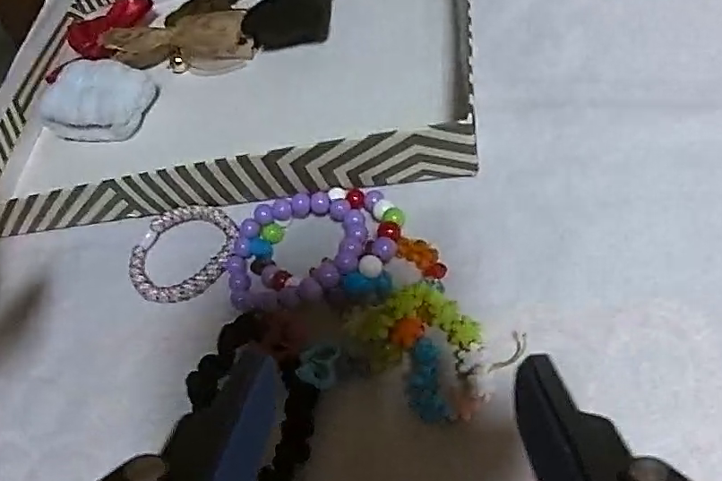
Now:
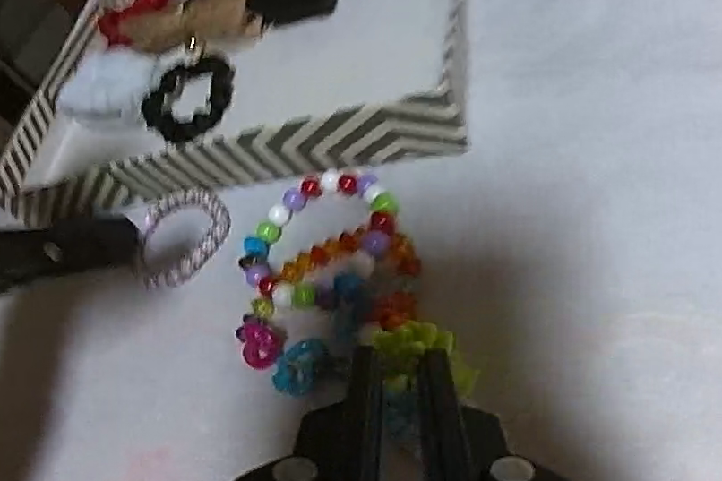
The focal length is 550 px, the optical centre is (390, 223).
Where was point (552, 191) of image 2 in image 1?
[553, 210]
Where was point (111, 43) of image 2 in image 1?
[88, 54]
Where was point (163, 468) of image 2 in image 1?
hidden
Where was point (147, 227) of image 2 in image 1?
[148, 240]
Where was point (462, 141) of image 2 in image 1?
[475, 166]
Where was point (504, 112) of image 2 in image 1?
[504, 141]
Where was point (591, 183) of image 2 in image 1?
[586, 204]
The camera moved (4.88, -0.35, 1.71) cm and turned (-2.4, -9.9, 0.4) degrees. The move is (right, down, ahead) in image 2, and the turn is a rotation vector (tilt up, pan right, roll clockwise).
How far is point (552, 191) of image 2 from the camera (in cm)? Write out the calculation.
Same point in image 1: (553, 210)
Lens distortion: small
Without the rotation = (553, 210) rotated by (2.4, 9.9, -0.4) degrees = (663, 184)
Parallax in x = 663 - 552 = 111 px
Pixels from centre = 663 - 390 = 273 px
Depth = (focal length * move right - pixels from centre * move ahead) / parallax = (550 * 4.88 - 273 * 1.71) / 111 = (2684 - 466.83) / 111 = 2217.17 / 111 = 20.0 cm
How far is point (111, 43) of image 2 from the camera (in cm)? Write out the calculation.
Same point in image 1: (88, 54)
Lens distortion: too large to triangulate
Depth: about 38.4 cm
